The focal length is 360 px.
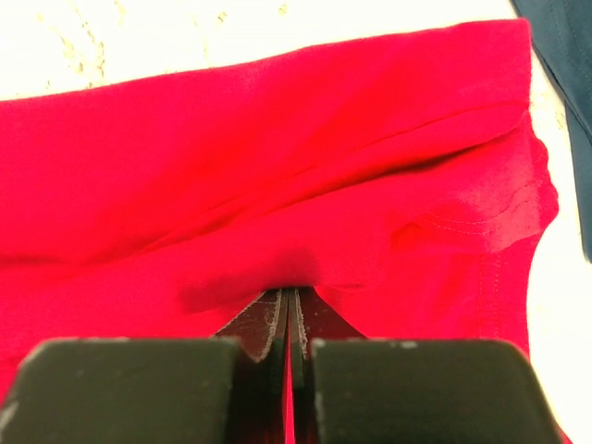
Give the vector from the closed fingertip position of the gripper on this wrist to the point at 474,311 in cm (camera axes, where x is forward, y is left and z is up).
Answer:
(1.5, -8.5, -2.0)

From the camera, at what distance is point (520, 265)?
0.168 meters

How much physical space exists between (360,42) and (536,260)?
0.452ft

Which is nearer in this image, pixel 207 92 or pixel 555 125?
pixel 207 92

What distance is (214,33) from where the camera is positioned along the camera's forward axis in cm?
14.3

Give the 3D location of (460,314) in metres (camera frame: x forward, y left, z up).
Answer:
(0.163, -0.075, -0.041)

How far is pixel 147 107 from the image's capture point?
135 mm

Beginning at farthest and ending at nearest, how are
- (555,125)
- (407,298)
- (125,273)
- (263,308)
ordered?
(555,125)
(407,298)
(125,273)
(263,308)

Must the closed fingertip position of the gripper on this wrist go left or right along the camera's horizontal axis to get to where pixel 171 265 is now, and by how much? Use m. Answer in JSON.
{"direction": "left", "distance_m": 0.042}

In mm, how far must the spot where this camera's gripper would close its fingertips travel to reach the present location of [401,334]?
57

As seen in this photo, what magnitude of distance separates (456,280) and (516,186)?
4.7 centimetres

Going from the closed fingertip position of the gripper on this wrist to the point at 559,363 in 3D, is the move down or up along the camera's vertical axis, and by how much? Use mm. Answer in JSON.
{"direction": "down", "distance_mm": 53}

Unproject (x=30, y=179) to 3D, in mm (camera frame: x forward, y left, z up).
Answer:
(129, 95, 15)

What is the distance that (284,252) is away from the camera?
12.9 cm

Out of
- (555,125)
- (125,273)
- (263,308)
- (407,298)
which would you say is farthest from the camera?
(555,125)

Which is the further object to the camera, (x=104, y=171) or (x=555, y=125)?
(x=555, y=125)

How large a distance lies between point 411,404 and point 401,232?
12.1 centimetres

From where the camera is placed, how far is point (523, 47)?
146mm

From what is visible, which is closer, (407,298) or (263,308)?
(263,308)

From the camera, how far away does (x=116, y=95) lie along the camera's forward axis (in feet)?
0.437

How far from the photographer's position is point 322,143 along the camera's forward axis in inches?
5.66

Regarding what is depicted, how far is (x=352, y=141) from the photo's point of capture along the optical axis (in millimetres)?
145

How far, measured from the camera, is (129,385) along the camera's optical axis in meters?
0.031

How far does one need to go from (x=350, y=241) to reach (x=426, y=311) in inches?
2.25

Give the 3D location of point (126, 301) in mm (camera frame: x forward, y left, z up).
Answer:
(128, 60, -28)

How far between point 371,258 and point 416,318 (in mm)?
45

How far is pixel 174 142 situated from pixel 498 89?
0.421ft
